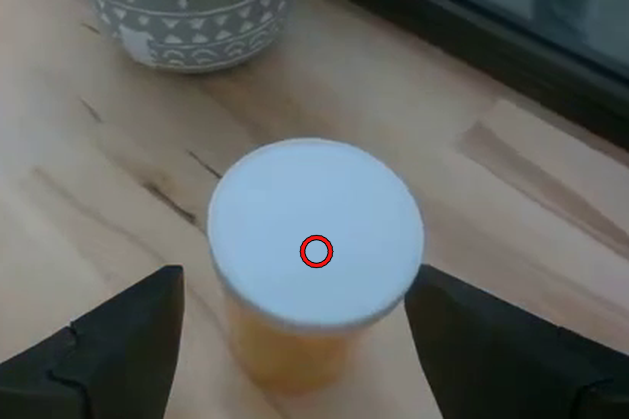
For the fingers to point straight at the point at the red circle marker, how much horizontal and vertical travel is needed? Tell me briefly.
Move the gripper 0.2 cm right and 1.3 cm up.
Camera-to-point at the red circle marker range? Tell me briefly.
Close to 9.5 cm.
